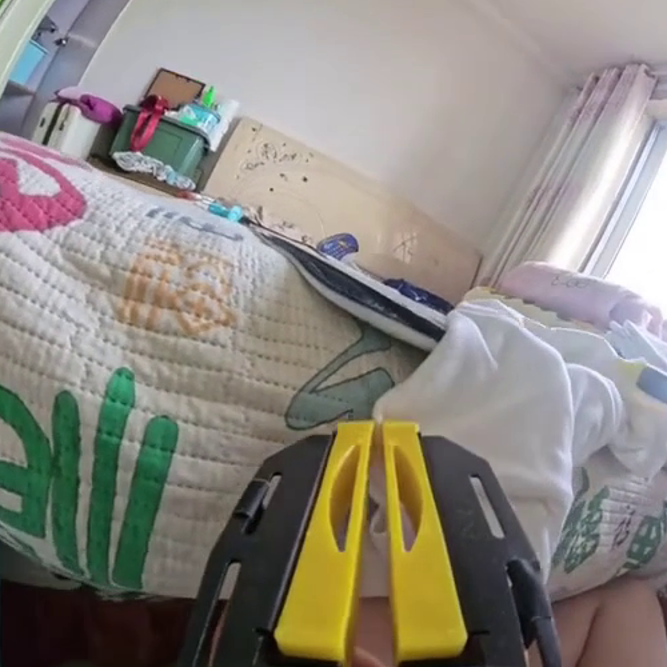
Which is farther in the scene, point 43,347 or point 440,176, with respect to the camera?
point 440,176

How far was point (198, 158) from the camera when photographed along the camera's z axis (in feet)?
10.20

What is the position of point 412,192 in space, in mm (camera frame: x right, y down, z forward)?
(813, -1539, 3904)

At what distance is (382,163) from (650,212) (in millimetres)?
2814

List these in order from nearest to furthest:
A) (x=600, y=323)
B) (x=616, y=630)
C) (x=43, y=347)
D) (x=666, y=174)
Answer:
(x=43, y=347)
(x=616, y=630)
(x=600, y=323)
(x=666, y=174)

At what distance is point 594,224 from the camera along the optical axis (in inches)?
121.68

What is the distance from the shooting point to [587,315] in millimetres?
1937

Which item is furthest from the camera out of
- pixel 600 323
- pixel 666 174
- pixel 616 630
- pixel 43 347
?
pixel 666 174

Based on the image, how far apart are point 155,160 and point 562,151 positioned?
12.916ft

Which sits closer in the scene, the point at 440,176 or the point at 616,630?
the point at 616,630

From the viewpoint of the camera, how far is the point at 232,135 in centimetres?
330.6

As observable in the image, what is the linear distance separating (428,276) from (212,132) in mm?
2664

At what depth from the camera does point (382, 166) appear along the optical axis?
375.3 centimetres

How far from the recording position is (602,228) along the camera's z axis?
3123mm

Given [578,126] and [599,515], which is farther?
[578,126]

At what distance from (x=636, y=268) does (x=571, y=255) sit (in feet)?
2.31

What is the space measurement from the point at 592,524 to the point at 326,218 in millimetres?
3594

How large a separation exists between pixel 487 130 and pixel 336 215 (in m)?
2.03

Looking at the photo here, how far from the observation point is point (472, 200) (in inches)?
159.15

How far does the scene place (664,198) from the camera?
2814mm

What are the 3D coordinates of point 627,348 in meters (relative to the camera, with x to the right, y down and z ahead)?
(1.053, 0.005, 1.094)

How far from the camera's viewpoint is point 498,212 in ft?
13.55

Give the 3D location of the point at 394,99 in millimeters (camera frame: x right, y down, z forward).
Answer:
(555, -2472, 3561)
